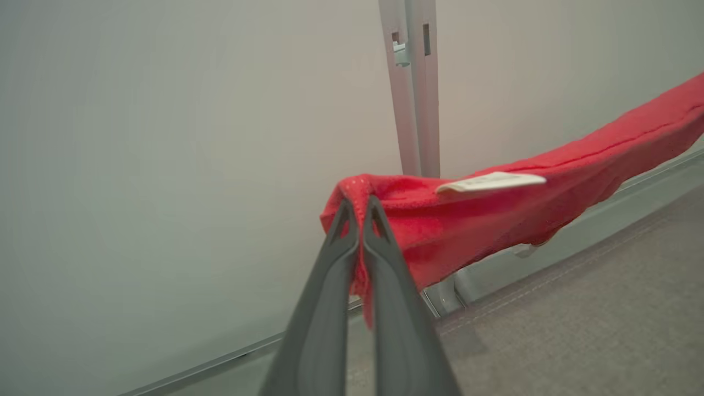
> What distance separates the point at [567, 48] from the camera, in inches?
roughly 14.3 in
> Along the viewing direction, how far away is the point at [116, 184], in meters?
roughly 0.302 m
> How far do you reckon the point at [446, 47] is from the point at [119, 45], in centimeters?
roughly 34.7 cm
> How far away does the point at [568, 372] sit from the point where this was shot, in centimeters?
roughly 14.1 cm
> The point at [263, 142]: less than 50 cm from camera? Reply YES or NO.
YES
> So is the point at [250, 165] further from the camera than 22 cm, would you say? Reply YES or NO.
YES
